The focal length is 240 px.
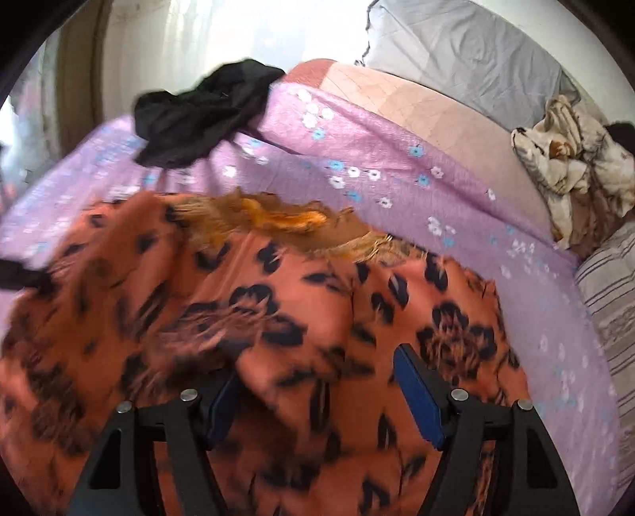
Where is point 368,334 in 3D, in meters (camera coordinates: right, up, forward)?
(0.026, -0.031, 0.134)

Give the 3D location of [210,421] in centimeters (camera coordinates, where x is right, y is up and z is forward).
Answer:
(-3.5, -4.4, 6.1)

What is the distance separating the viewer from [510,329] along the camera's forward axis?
17.5 centimetres

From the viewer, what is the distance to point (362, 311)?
0.466 feet

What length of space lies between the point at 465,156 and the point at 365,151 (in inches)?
6.68

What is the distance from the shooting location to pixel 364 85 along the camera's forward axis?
0.975 ft

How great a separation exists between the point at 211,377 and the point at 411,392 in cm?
7.6

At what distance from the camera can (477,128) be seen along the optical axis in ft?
1.00

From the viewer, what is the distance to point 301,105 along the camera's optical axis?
0.32m

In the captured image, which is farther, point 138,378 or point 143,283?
point 143,283

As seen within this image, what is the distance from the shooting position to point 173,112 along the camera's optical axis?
26.7cm

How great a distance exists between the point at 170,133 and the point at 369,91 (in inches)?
12.34

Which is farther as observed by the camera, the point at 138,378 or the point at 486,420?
the point at 138,378

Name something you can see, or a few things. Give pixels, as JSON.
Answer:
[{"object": "rumpled patterned blanket", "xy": [575, 159]}]

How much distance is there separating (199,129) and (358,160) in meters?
0.25

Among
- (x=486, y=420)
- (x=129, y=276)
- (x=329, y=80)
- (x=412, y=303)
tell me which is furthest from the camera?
(x=329, y=80)

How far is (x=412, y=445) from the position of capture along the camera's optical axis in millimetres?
98

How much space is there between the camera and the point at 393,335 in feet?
0.46
